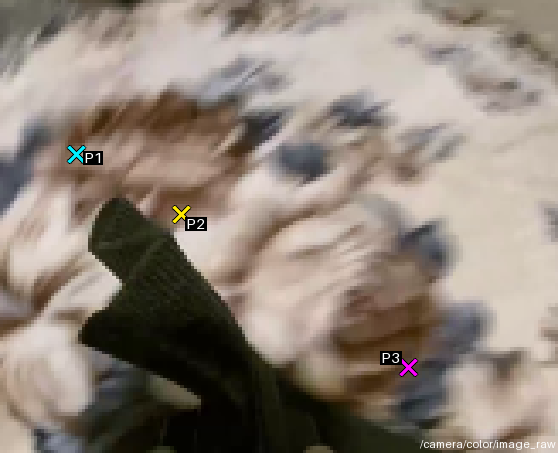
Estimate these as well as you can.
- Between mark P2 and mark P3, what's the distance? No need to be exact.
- 6 in
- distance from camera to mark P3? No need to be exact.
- 8 in
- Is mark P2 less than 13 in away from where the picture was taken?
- yes
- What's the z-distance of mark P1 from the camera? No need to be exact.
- 10 in
